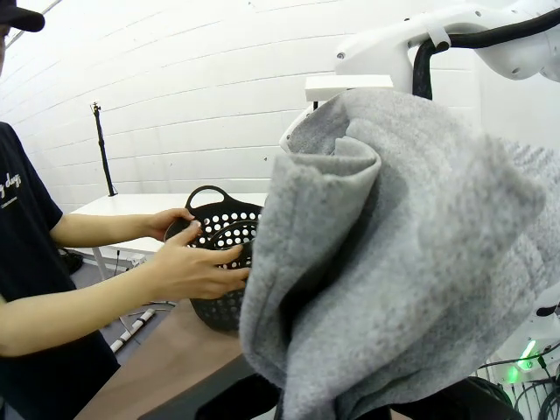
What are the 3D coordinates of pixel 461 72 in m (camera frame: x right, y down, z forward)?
(0.911, -0.709, 1.286)

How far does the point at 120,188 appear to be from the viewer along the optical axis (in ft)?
7.204

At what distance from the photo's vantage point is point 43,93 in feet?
6.871

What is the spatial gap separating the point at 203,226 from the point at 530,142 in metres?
1.638

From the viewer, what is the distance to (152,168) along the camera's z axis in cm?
202.9

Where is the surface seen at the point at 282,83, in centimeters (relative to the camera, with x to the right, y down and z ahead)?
(1.8, -70.1, 160.3)

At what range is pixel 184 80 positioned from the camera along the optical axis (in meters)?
1.736

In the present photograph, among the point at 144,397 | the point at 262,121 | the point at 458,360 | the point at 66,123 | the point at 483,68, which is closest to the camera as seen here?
the point at 458,360

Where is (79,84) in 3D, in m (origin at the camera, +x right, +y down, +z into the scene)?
(-1.536, -0.999, 1.953)

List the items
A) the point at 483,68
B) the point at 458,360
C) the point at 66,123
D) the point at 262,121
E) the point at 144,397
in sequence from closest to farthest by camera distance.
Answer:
the point at 458,360 → the point at 144,397 → the point at 483,68 → the point at 262,121 → the point at 66,123

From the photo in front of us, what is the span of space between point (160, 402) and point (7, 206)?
41.6cm

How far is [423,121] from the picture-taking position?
0.067m

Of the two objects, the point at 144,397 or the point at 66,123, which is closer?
the point at 144,397

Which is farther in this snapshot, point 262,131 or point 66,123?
point 66,123

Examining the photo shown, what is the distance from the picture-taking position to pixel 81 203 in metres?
2.394

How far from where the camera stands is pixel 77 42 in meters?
1.809

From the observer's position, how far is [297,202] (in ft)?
0.210

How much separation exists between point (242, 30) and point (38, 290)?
1.616 m

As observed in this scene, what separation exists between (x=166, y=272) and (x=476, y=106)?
1594mm

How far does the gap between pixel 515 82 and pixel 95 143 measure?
275.8cm

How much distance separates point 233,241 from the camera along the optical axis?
2.524 feet

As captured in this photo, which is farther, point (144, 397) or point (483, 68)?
point (483, 68)

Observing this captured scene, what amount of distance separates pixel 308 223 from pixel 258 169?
1.747 meters
